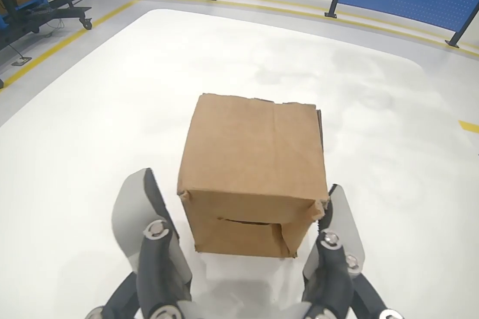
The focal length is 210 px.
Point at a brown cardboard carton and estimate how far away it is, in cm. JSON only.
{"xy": [252, 191], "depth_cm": 9.7}
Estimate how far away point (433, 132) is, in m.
0.28
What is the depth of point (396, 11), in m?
2.14
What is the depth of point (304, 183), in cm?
10.2
